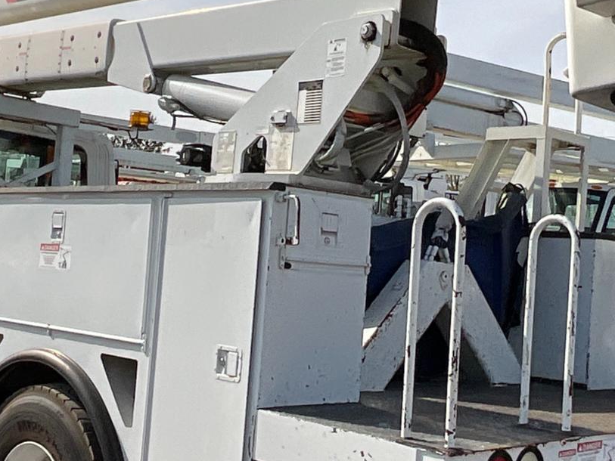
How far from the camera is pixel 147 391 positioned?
364 centimetres

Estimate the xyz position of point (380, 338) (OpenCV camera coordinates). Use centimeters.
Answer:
(29, 42, 397)

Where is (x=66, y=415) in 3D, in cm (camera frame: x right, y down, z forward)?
(-92, 71, 397)

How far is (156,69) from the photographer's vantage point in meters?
5.34

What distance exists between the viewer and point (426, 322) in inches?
159

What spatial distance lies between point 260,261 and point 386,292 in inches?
42.3

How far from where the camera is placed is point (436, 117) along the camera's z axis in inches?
436

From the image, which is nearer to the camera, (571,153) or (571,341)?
(571,341)

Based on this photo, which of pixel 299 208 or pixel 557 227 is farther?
pixel 557 227

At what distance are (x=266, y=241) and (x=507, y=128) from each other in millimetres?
2551

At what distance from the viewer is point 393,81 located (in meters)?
4.46

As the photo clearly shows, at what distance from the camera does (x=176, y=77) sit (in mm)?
5353

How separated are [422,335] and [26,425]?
65.7 inches

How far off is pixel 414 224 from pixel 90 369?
5.29ft

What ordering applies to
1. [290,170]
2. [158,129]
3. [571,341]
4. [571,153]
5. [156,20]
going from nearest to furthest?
[571,341], [290,170], [156,20], [571,153], [158,129]

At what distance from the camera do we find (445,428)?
9.38 ft

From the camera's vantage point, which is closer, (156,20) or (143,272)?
(143,272)

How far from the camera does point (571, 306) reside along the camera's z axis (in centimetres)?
317

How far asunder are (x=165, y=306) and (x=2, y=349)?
46.9 inches

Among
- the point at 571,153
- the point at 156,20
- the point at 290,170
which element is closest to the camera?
the point at 290,170

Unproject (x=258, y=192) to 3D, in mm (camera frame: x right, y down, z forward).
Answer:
(-159, -126, 3331)

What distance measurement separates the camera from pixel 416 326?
3.13 m

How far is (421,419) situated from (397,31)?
1.57 metres
